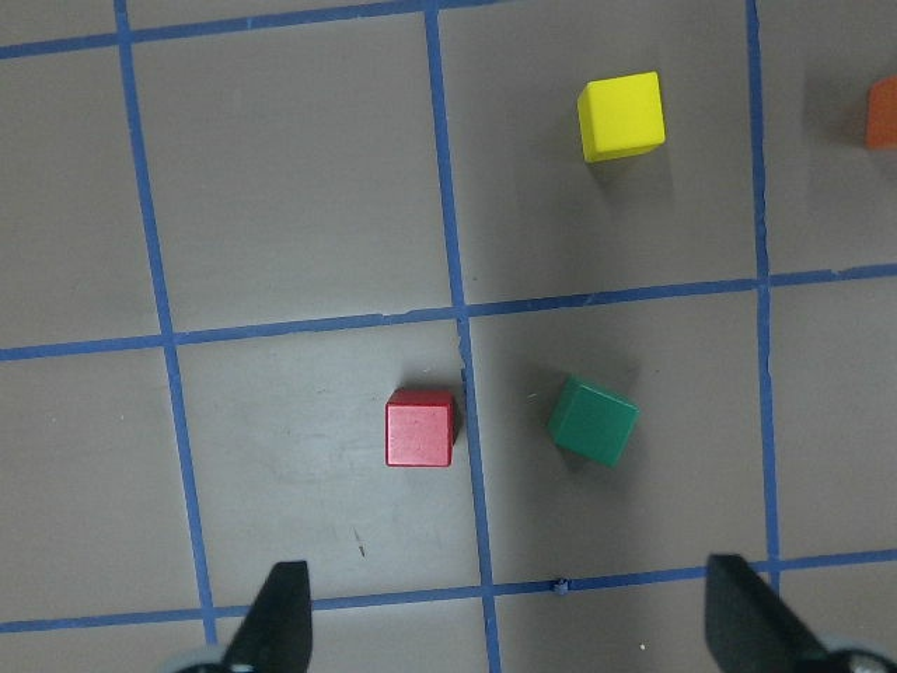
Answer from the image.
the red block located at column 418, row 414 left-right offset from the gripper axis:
Left 40 mm
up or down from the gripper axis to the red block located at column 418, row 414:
Down
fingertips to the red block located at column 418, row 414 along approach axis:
318 mm
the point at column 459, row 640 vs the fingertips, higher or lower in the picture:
Lower
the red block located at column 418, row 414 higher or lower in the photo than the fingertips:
Higher
